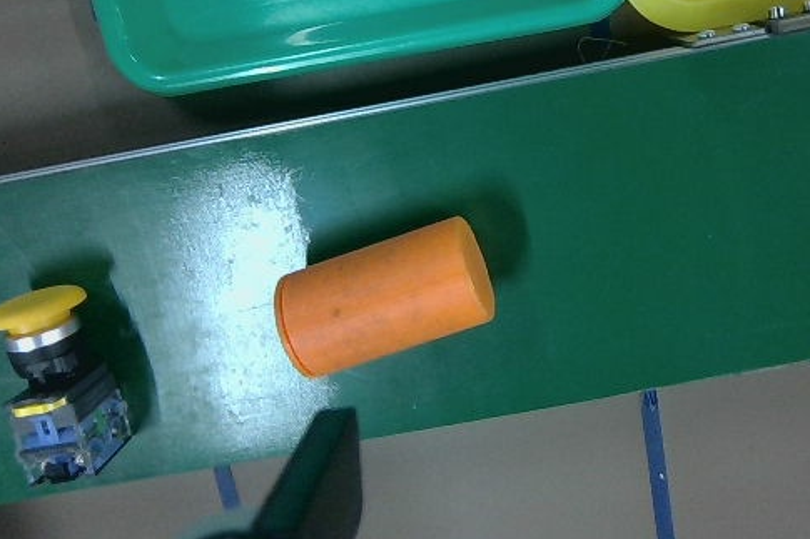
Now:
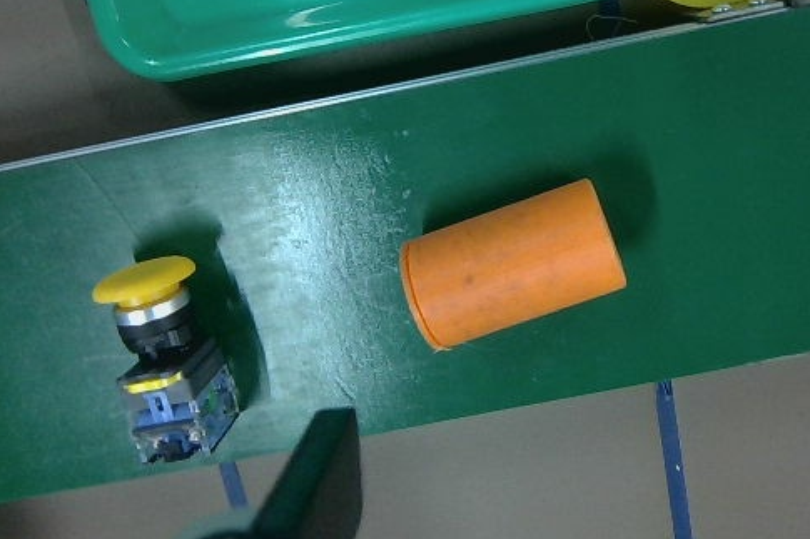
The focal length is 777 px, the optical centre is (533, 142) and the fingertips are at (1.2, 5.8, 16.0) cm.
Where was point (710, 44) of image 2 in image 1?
[687, 70]
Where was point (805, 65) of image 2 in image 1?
[784, 90]
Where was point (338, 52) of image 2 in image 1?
[337, 70]
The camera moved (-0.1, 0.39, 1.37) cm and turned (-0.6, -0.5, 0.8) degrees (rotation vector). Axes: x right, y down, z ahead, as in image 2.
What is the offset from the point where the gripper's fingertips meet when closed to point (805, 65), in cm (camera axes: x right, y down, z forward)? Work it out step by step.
Same point in image 1: (784, 90)
Lens distortion: small
Without the rotation = (784, 90) rotated by (0.6, 0.5, -0.8) degrees = (791, 78)
Parallax in x = 791 - 805 = -14 px
Pixels from centre = 791 - 533 = 258 px
Depth = (focal length · move right - pixels from centre · move ahead) / parallax = (777 · (-0.1) - 258 · 1.37) / (-14) = (-77.7 - 353.46) / (-14) = -431.16 / (-14) = 30.8 cm
Right of the camera = (x - centre x) · depth / focal length = (805 - 533) · 30.8 / 777 = 10.8 cm
Down from the camera = (y - centre y) · depth / focal length = (65 - 142) · 30.8 / 777 = -3.1 cm
From the fingertips = (right, down, depth) - fingertips = (10.8, -3.1, 30.8) - (1.2, 5.8, 16.0) = (9.6, -8.9, 14.8) cm
Between the fingers? no
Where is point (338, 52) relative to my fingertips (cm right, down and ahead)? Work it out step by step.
Same point in image 1: (337, 70)
Lens distortion: small, but there's too little parallax to triangulate reliably
Depth by eye ≈ 37.9 cm
Right of the camera = (x - centre x) · depth / focal length = (338 - 533) · 37.9 / 777 = -9.5 cm
Down from the camera = (y - centre y) · depth / focal length = (52 - 142) · 37.9 / 777 = -4.4 cm
From the fingertips = (right, down, depth) - fingertips = (-9.5, -4.4, 37.9) - (1.2, 5.8, 16.0) = (-10.7, -10.2, 21.9) cm
Between the fingers? no
